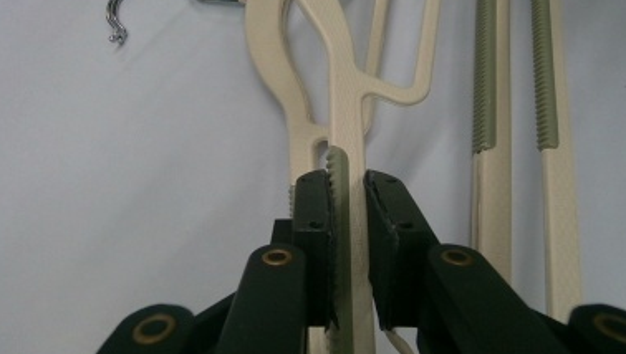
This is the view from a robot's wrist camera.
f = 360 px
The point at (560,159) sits one hundred forty-six millimetres from the camera.
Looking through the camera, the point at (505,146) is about one hundred fifty-four millimetres away.
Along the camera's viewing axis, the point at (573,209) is one hundred thirty-seven millimetres out.
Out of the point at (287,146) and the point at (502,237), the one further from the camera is the point at (287,146).
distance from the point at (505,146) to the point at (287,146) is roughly ninety-five millimetres
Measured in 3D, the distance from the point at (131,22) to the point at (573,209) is two hundred thirty-two millimetres.
